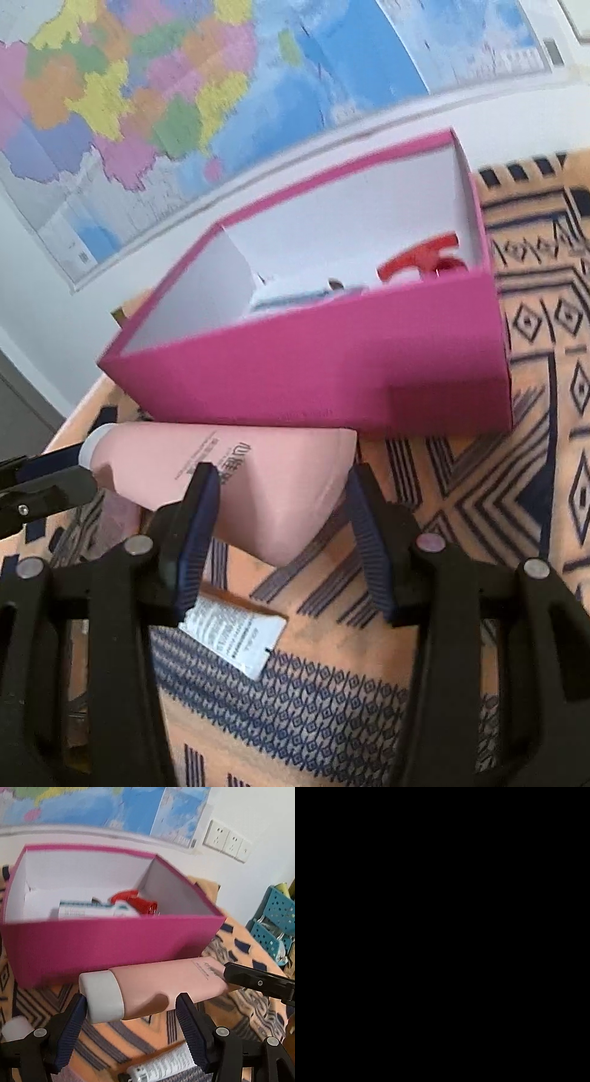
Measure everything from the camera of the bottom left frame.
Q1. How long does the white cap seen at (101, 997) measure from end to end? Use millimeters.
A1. I'd guess 36 millimeters.

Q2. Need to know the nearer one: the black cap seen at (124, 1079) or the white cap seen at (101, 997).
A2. The white cap is nearer.

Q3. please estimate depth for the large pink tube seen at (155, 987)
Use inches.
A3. The camera is 5.2 inches from the large pink tube seen at (155, 987).

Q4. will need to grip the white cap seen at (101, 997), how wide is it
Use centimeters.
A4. 2.3 centimeters or so.

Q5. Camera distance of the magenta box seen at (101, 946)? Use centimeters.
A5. The depth is 19.1 centimeters.

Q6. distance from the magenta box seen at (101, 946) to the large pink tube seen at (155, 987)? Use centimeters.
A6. Somewhere around 8.3 centimeters.

